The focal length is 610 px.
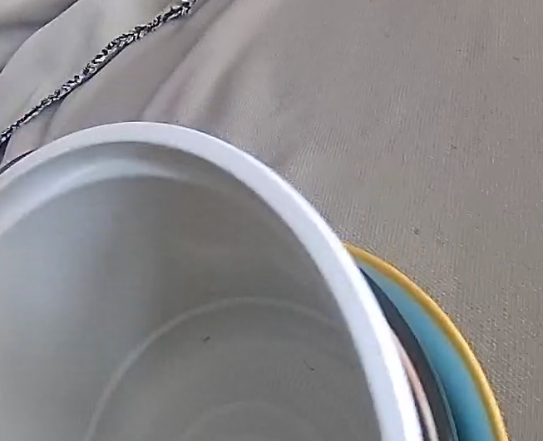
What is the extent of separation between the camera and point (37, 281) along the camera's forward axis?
145 millimetres

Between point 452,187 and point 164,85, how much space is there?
8.81 inches

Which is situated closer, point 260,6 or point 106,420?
point 106,420

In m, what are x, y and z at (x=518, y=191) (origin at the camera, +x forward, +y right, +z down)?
(0.214, 0.088, -0.012)

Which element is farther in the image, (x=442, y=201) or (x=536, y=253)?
(x=442, y=201)

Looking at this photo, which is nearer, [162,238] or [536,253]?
[162,238]

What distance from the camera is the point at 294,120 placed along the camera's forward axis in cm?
30.6

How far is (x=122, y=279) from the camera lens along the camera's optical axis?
0.501 feet

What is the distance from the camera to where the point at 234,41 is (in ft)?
1.259

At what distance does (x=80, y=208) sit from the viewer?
0.455ft

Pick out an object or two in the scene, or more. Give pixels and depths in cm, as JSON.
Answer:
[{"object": "white bowl", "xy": [130, 350], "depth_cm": 16.0}]

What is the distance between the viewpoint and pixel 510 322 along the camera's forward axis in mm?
188

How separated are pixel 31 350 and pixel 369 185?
0.153 m

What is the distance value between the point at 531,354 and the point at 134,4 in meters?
0.459

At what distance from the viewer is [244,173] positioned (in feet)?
0.359

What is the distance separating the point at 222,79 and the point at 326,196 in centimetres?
13.6

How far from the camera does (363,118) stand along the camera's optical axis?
281mm

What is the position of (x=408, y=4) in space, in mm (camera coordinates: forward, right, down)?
(319, 69, -119)
